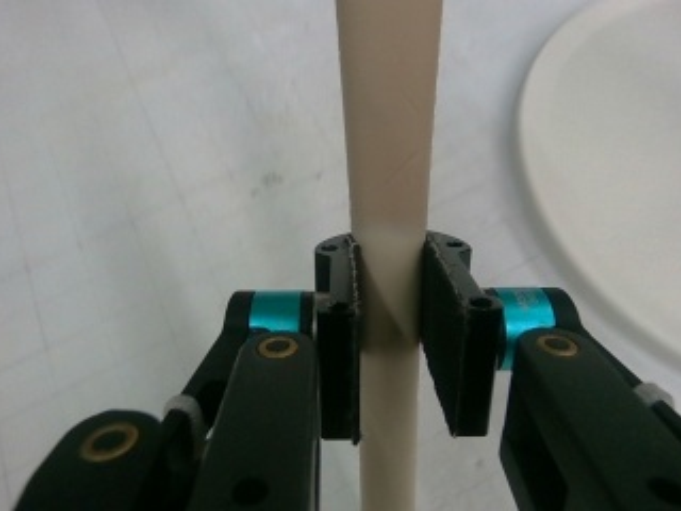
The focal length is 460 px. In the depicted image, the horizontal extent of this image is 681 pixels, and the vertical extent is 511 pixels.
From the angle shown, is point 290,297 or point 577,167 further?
point 577,167

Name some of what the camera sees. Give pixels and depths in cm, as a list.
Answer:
- handle (390, 137): 7.5 cm

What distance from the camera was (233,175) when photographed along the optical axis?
21.0 cm

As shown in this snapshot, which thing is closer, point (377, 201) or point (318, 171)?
point (377, 201)

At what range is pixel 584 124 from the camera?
0.195 m

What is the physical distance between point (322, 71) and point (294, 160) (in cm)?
5.5

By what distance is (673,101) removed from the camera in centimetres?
19.7

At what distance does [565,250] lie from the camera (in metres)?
0.174

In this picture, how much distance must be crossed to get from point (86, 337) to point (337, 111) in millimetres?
147

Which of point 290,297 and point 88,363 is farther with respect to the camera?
point 88,363

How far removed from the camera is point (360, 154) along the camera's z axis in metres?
0.079

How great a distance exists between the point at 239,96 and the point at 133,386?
0.142 m

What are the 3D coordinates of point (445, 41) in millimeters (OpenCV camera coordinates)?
(54, -109, 235)

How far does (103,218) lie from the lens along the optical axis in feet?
0.673

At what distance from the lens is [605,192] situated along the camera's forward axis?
181 millimetres

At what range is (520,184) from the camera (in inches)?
7.82

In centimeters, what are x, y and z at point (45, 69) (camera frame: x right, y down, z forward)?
(-15.7, -10.0, 24.5)

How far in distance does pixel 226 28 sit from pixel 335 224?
0.135 m
